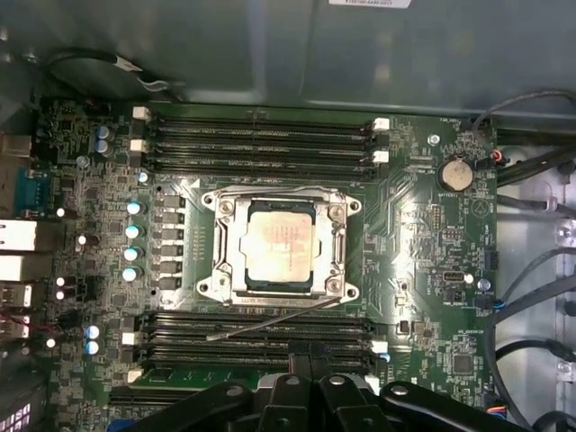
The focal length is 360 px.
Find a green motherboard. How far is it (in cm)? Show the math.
Position in the image: (417, 177)
Edge pixels: (55, 265), (496, 255)
Size in pixels = √((496 − 55)² + (265 − 255)²) = 441 px
Actual size ≈ 28.6 cm
Distance from the camera = focal length × actual size / size in pixels = 360 × 28.6 / 441 = 23.3 cm
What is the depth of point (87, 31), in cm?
16.3
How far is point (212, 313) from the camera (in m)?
0.228
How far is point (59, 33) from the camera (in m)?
0.164
